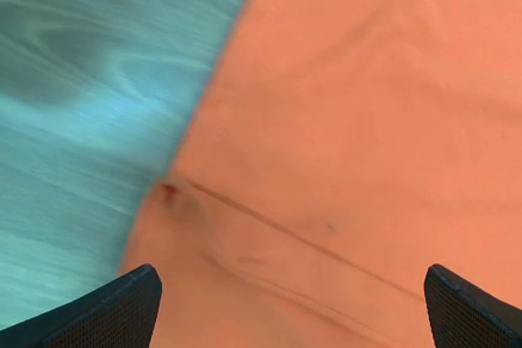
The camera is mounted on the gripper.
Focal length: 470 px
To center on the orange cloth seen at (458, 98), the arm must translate right.
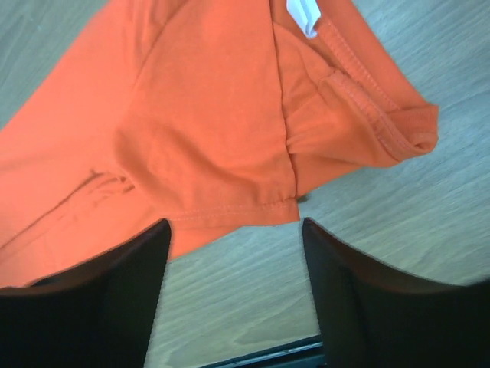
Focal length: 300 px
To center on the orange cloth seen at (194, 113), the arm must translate left.
